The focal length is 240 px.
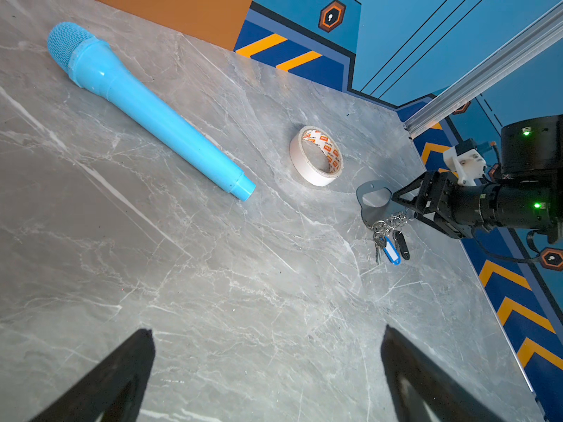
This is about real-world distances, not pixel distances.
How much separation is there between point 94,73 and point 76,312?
200 mm

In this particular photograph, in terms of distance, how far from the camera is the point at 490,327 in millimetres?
500

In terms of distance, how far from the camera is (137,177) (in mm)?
233

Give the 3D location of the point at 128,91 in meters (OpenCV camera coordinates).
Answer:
(-0.154, -0.112, 0.226)

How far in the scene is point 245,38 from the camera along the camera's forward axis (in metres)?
0.384

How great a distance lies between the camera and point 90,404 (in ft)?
0.191

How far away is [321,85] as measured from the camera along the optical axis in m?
0.518

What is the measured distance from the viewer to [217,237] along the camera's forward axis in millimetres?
257

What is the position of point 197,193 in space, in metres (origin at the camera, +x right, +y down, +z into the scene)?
(-0.096, -0.018, 0.263)

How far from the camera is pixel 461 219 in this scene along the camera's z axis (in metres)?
0.374

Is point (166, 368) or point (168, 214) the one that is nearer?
point (166, 368)

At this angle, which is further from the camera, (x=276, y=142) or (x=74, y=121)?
(x=276, y=142)

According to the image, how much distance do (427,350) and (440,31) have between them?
0.554 meters

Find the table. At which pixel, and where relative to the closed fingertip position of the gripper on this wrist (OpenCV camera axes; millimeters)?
(194, 273), offset (-80, 8, 135)

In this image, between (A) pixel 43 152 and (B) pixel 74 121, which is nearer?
(A) pixel 43 152

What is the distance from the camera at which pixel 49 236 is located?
0.179 meters

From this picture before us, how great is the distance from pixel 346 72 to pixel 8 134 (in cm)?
53.8

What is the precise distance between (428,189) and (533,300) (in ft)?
1.380
